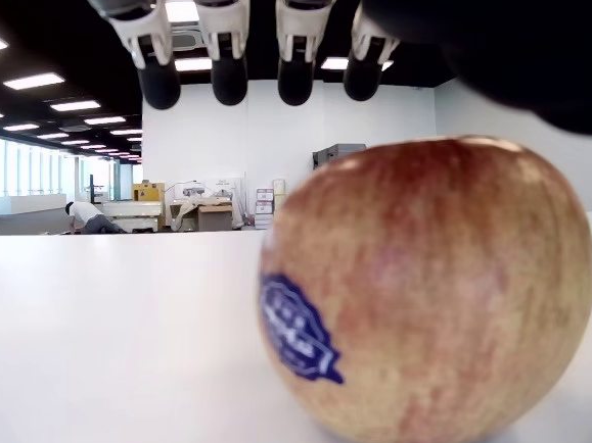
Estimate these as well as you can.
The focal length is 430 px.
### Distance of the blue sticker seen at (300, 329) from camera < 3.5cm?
Nope

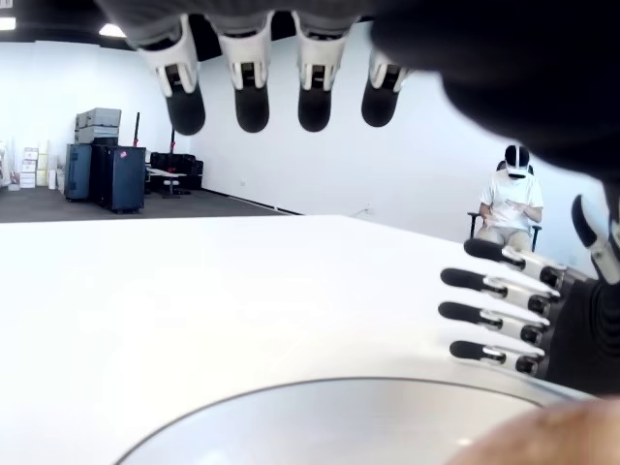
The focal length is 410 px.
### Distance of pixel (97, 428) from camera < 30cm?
Yep

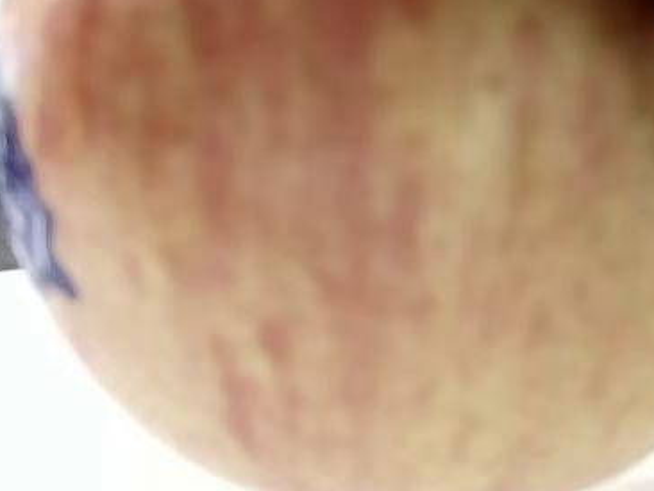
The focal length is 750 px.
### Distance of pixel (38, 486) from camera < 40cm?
Yep

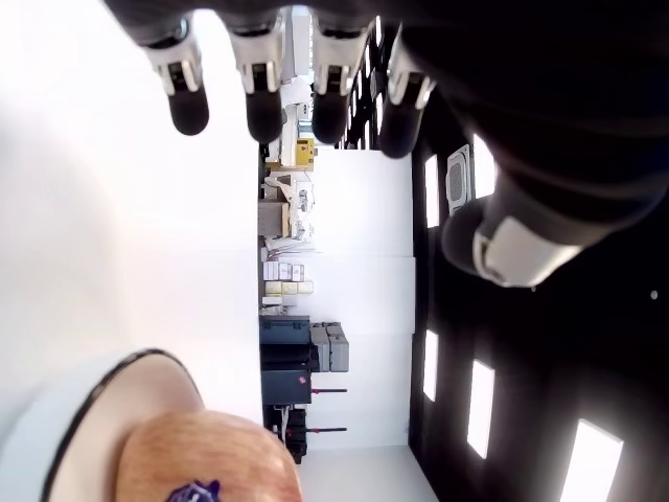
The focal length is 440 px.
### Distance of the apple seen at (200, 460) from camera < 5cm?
Nope

